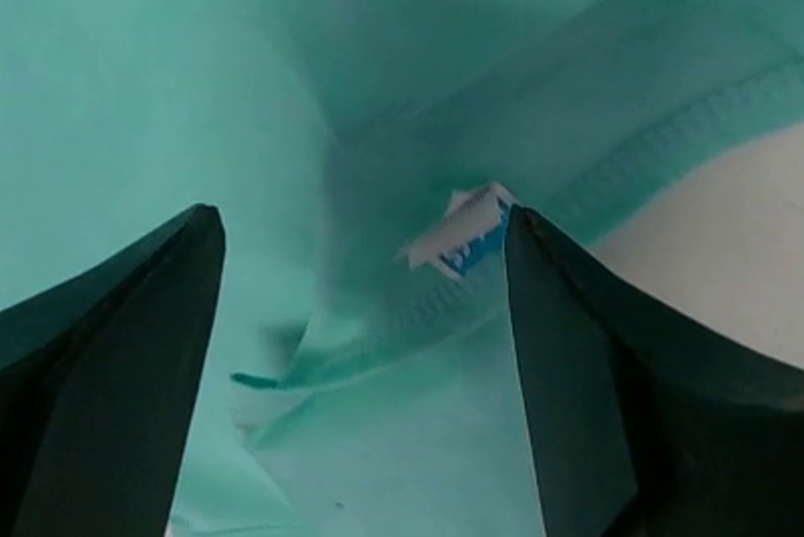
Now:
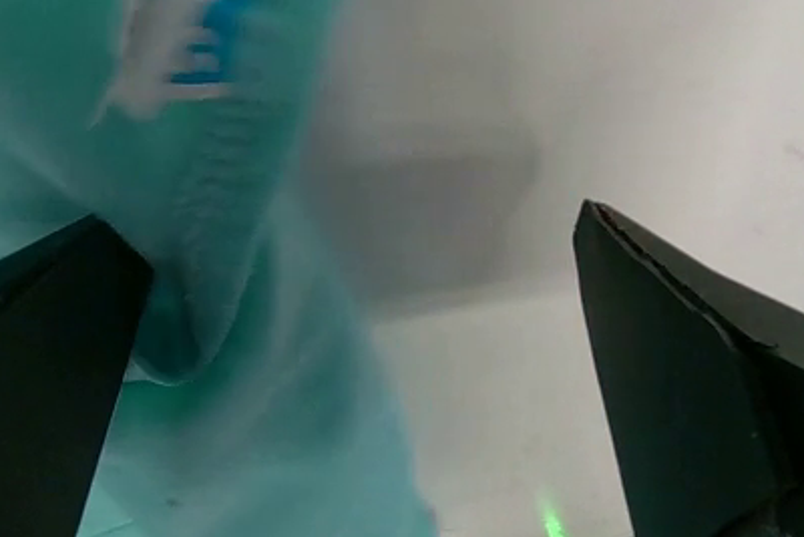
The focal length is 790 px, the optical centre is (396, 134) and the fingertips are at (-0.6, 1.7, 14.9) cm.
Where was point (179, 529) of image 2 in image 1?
[341, 531]
